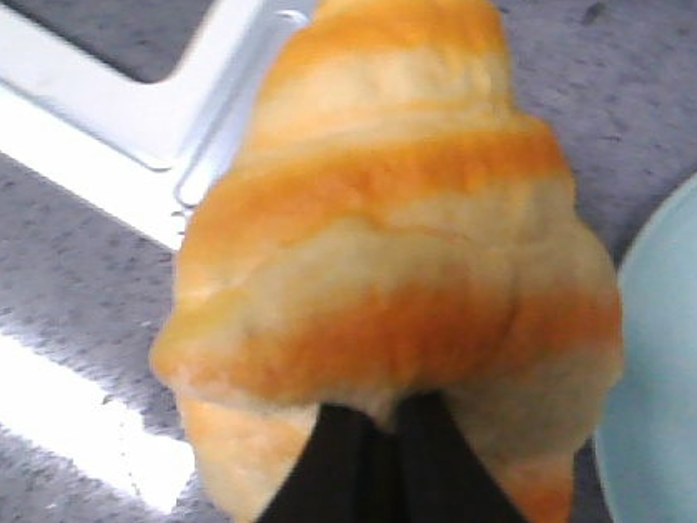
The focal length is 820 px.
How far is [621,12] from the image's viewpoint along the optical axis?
30.8cm

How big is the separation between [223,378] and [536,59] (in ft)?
0.750

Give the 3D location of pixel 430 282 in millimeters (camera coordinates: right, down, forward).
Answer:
(11, 3, 112)

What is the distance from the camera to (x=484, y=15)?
0.133m

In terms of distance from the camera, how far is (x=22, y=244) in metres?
0.280

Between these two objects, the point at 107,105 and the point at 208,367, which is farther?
the point at 107,105

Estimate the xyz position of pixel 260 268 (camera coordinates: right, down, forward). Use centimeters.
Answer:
(-1.2, 0.1, 11.6)

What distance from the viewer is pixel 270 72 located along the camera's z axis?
0.135 metres

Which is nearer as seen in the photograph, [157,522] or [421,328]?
[421,328]

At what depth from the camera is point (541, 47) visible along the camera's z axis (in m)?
0.304

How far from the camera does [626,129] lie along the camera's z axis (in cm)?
30.5

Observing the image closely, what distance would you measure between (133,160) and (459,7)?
0.157 metres

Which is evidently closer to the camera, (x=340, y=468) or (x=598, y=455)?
(x=340, y=468)

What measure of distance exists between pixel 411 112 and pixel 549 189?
0.97 inches

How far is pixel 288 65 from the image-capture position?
131mm

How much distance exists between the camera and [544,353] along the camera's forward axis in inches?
4.83

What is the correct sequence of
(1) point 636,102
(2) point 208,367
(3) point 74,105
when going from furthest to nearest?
1. (1) point 636,102
2. (3) point 74,105
3. (2) point 208,367

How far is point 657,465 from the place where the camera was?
29.2cm

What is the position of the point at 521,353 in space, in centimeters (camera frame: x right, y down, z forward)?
(2.6, 1.4, 12.1)

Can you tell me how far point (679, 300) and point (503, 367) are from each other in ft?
0.662

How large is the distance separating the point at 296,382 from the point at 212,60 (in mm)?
182

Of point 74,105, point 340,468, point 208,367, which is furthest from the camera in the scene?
point 74,105
